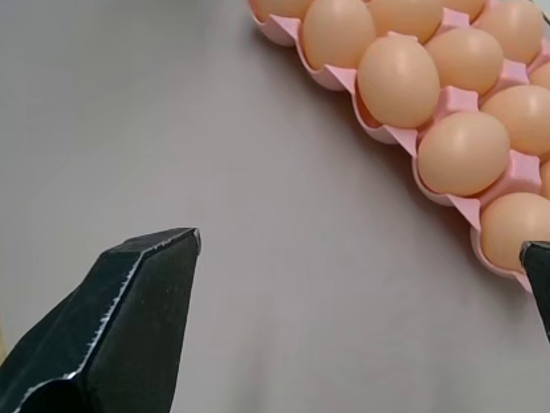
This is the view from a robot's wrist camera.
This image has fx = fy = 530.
The distance from the camera to the spot at pixel x=514, y=170 is 244 millimetres.
The distance between the lens and the spot at pixel x=524, y=167 is 246 millimetres.
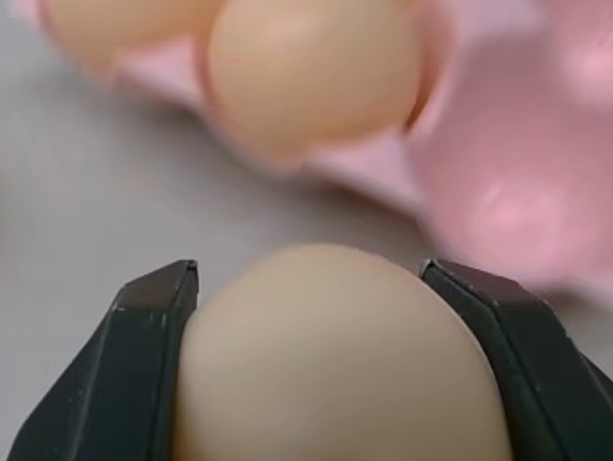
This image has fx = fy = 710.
The distance from the camera to the spot at pixel x=115, y=332 is 75 millimetres.
The distance between the lens and the spot at pixel x=267, y=239 is 143 millimetres.
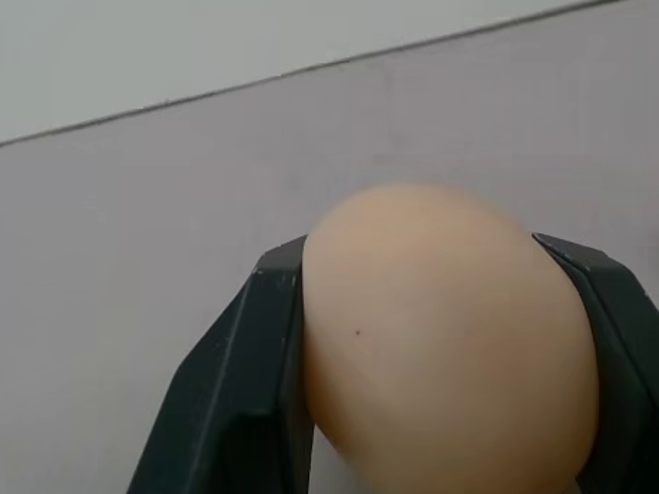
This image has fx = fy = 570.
The distance from the camera to the spot at pixel x=474, y=473 is 63 millimetres.
The distance between the lens and the spot at pixel x=410, y=391 is 64 millimetres.
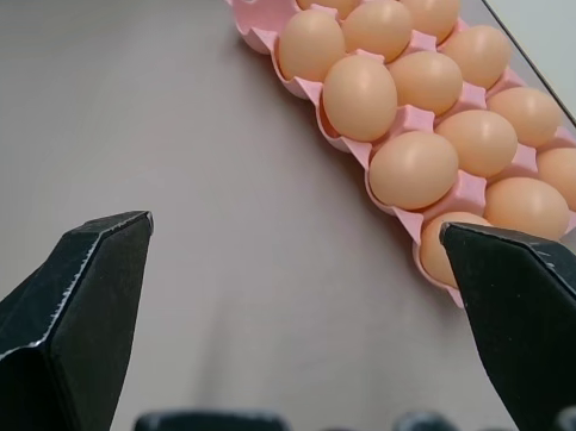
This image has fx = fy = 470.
The distance from the camera to the spot at pixel x=310, y=211 is 259 millimetres.
The distance between the lens and the spot at pixel x=308, y=43 is 258 millimetres.
